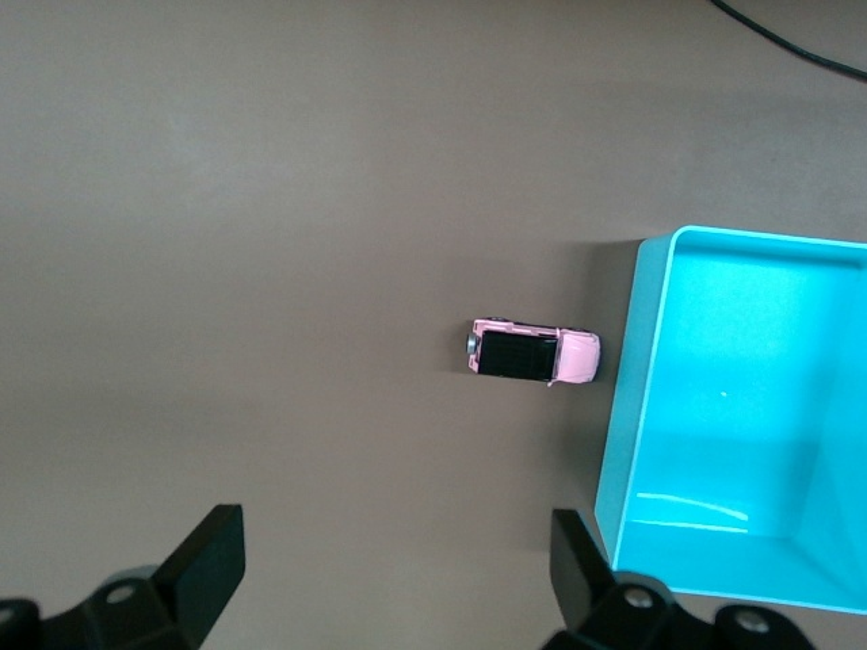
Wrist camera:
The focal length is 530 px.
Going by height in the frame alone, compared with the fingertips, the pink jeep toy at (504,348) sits higher.
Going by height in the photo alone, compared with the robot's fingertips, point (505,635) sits lower.
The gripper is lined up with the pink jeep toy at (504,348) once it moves 7.7 cm right and 0.2 cm up.
